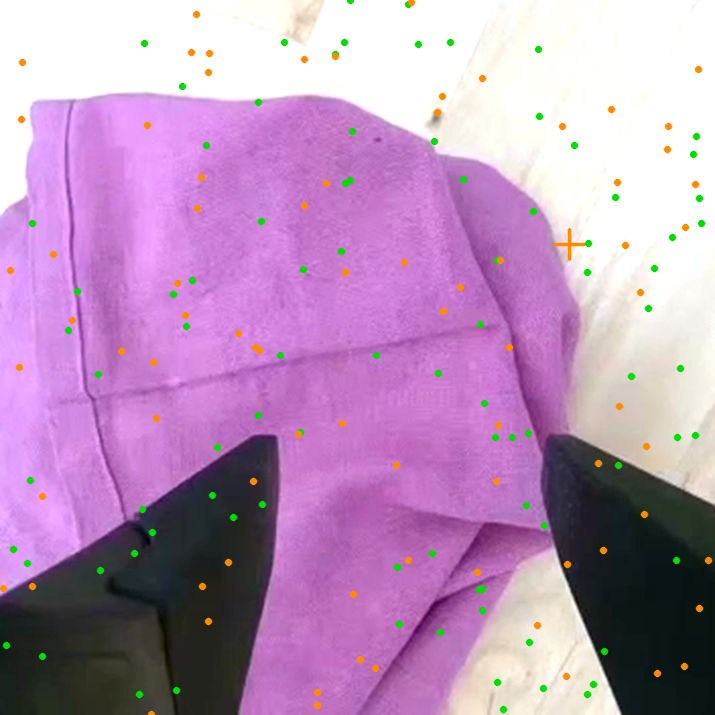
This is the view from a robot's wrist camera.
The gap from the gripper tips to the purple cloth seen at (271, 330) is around 3 inches.
